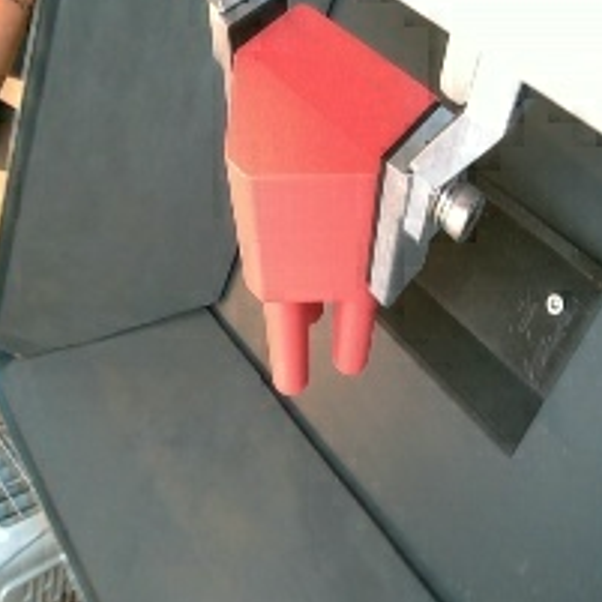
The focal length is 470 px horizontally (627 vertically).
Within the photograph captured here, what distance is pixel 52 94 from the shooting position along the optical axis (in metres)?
0.41

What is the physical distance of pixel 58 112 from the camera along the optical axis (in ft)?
1.34

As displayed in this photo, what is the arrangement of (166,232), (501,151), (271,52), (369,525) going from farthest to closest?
(166,232) → (369,525) → (501,151) → (271,52)

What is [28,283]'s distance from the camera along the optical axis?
0.47m

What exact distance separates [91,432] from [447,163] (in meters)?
0.44

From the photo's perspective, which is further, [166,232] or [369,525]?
[166,232]

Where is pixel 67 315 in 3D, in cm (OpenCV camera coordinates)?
(-24.2, 1.2, 48.1)

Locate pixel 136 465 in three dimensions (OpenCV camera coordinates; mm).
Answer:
(-153, 115, 434)

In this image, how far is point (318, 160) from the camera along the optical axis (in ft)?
0.36

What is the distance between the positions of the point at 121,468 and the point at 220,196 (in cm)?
21.2

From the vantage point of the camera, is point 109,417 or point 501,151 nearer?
point 501,151

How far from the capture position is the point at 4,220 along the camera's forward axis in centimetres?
45.3

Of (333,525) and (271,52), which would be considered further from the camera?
(333,525)

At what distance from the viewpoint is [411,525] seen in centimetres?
38.5

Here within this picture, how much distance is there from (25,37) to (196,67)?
18.67 inches

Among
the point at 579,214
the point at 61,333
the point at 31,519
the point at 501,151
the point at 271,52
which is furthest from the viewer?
the point at 31,519

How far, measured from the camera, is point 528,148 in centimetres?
31.9

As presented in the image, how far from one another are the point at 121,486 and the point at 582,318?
38.7cm

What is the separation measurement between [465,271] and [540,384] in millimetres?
77

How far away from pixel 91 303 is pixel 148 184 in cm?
11.9

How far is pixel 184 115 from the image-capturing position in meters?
0.41

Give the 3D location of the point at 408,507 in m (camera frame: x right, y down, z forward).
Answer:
(0.089, 0.128, 0.386)

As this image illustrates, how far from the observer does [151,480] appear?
427 millimetres
